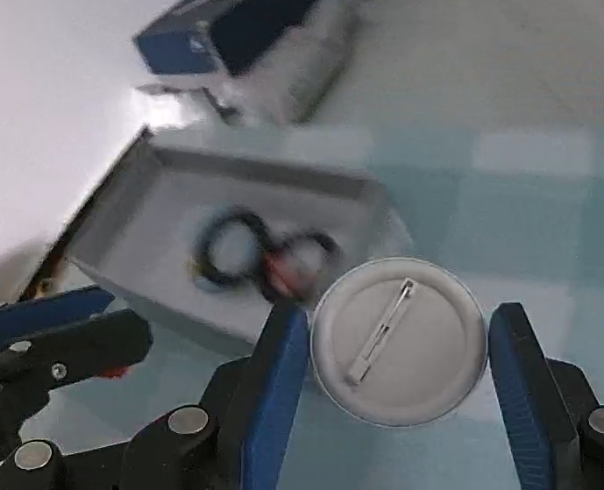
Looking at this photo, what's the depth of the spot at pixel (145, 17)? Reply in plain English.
The distance from the camera to the spot at pixel (145, 17) is 1131 mm.
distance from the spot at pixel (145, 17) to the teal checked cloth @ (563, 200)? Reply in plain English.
The Euclidean distance from the spot at pixel (145, 17) to the teal checked cloth @ (563, 200) measures 1113 mm.
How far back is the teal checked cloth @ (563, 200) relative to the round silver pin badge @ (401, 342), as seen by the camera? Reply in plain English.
Relative to the camera, the teal checked cloth @ (563, 200) is deeper than the round silver pin badge @ (401, 342) by 153 mm.
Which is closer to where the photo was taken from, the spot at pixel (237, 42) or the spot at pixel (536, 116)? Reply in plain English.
The spot at pixel (237, 42) and the spot at pixel (536, 116) differ in depth, and the closer of them is the spot at pixel (536, 116).
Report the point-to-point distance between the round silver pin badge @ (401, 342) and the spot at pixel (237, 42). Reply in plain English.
A string stretched from the round silver pin badge @ (401, 342) to the spot at pixel (237, 42) would measure 1007 mm.
